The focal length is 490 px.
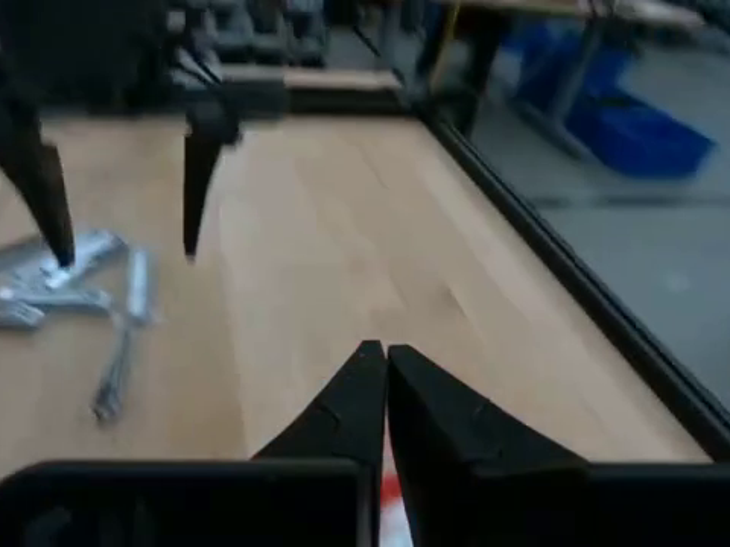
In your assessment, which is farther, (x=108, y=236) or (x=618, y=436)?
(x=108, y=236)

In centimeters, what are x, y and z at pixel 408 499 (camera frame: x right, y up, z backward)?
(0.7, -4.0, -8.6)

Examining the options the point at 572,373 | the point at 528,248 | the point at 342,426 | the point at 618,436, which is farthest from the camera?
the point at 528,248

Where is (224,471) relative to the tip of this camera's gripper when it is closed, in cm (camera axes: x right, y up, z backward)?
(-1.3, 0.5, 7.6)

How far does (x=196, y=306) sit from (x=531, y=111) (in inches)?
131.00

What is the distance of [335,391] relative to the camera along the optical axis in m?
0.08

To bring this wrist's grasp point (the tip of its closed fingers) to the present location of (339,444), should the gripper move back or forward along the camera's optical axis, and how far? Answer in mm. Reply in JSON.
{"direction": "back", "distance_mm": 48}

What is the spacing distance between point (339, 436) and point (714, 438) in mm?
374

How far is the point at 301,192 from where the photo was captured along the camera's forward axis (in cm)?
51.5

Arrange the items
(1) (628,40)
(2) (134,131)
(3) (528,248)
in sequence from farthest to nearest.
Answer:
(1) (628,40), (2) (134,131), (3) (528,248)

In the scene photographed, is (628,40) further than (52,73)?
Yes

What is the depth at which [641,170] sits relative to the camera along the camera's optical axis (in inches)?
110.67

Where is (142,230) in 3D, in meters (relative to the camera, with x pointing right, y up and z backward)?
(-0.198, 0.038, -0.424)

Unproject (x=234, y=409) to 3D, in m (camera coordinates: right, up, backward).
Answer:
(-0.082, -0.085, -0.302)

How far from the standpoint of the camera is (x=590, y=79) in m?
3.17

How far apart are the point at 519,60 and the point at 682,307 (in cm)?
213.4

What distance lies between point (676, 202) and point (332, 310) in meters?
2.84

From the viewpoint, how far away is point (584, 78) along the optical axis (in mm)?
3058

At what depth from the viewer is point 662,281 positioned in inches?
81.50

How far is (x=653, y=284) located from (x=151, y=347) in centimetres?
215.3

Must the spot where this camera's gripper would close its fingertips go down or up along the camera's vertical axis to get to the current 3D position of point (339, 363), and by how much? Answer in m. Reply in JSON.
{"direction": "down", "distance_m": 0.045}

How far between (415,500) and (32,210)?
0.25m

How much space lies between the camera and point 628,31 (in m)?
2.99

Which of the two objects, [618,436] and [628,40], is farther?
[628,40]

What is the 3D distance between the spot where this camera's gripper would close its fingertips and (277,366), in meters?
0.24

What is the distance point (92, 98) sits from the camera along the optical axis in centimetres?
22.7

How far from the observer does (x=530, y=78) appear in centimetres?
328.9
